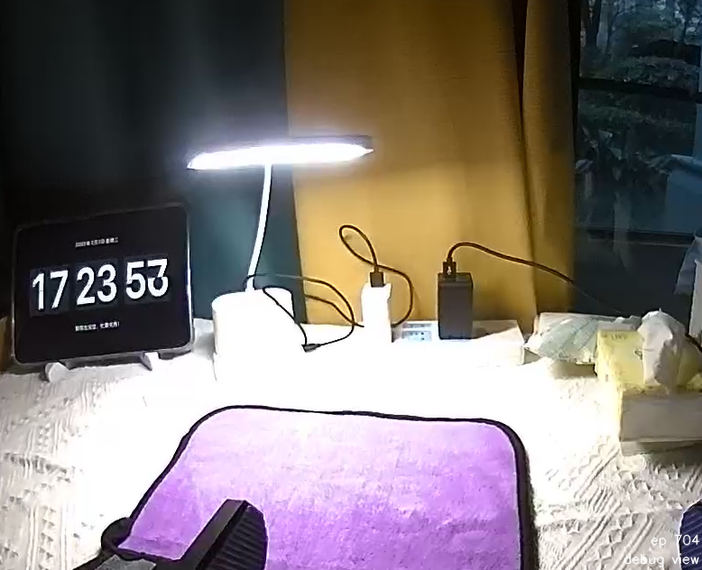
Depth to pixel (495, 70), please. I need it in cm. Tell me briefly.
Roughly 52.4 centimeters from the viewpoint.
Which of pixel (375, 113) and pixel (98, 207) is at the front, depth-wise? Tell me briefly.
Going with pixel (375, 113).
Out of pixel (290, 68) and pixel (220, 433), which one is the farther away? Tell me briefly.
Pixel (290, 68) is deeper.
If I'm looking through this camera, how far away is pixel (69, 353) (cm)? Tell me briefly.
It's roughly 64.0 centimeters from the lens.
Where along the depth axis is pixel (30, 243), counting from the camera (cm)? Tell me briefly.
Estimated at 65.5 centimeters.
